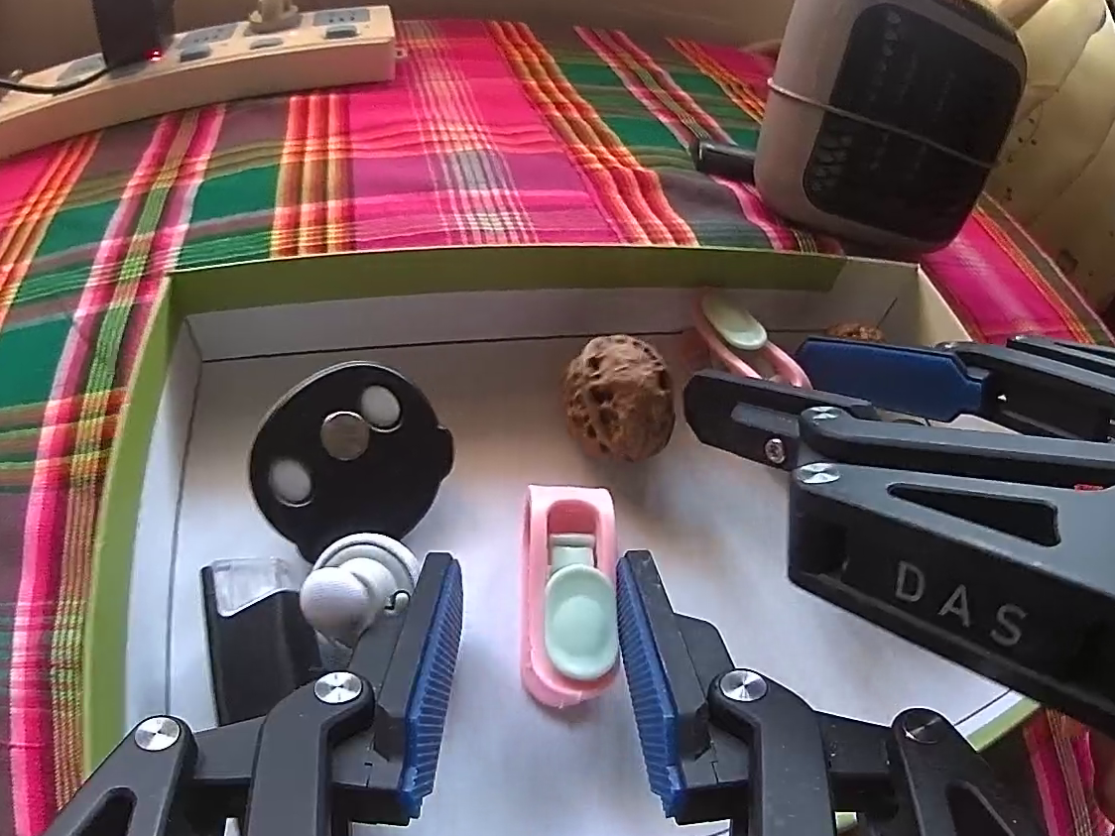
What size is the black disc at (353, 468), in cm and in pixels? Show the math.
Actual size ≈ 4.0 cm
Edge pixels: (295, 388), (403, 536)
Apparent size = √((403 − 295)² + (536 − 388)²) = 183 px
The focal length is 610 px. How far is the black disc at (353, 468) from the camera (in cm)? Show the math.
Depth = focal length × actual size ÷ apparent size = 610 × 4.0 ÷ 183 = 13.3 cm
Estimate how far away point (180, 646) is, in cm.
11.3
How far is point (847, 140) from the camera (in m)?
0.205
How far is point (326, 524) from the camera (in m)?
0.120
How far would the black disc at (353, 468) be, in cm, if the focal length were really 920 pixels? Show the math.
Depth = focal length × actual size ÷ apparent size = 920 × 4.0 ÷ 183 = 20.1 cm
